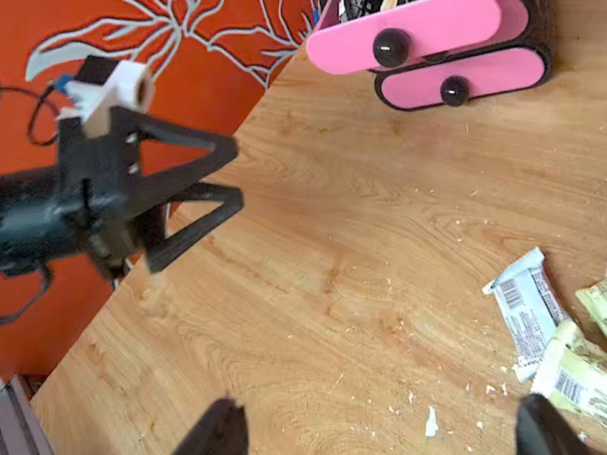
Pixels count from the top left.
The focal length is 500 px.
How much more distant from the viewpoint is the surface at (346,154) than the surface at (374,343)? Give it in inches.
6.0
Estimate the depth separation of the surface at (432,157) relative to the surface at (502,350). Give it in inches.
5.4
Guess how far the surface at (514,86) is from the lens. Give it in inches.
18.6
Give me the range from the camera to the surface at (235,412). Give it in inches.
3.9
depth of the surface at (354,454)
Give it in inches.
16.0
